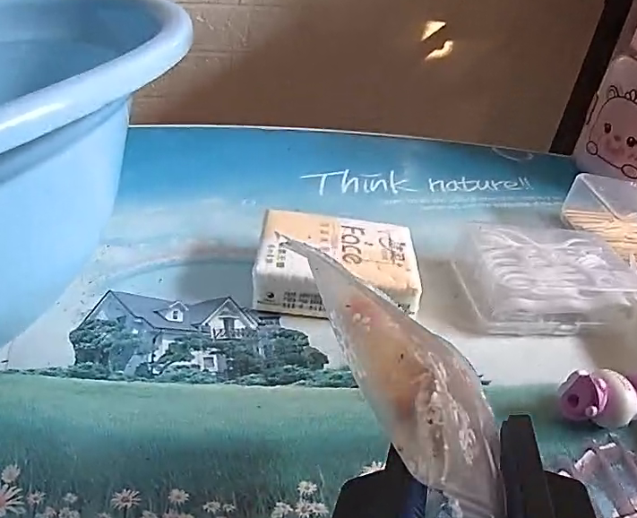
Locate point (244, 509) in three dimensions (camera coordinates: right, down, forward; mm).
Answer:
(-24, 68, 141)

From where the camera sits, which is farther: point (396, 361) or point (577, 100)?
point (577, 100)

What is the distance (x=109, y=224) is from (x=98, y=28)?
9.9 cm

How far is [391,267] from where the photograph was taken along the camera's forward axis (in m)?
0.207

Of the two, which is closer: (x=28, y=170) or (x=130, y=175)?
(x=28, y=170)

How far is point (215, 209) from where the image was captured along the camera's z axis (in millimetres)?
272

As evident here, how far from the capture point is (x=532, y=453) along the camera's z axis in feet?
0.306

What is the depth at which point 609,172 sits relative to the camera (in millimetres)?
337

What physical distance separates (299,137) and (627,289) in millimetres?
226

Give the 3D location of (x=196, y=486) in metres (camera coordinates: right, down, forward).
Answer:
(-0.038, 0.063, 0.146)

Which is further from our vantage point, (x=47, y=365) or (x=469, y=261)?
(x=469, y=261)

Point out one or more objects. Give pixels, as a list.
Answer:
- clear snack packet (417,382)

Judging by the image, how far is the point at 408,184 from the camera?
320 mm

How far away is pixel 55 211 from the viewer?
16.1 cm

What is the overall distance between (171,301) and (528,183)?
0.828 ft

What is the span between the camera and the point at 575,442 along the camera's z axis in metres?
0.168

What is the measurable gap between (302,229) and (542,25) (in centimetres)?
81.3

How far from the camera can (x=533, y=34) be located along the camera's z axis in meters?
0.836
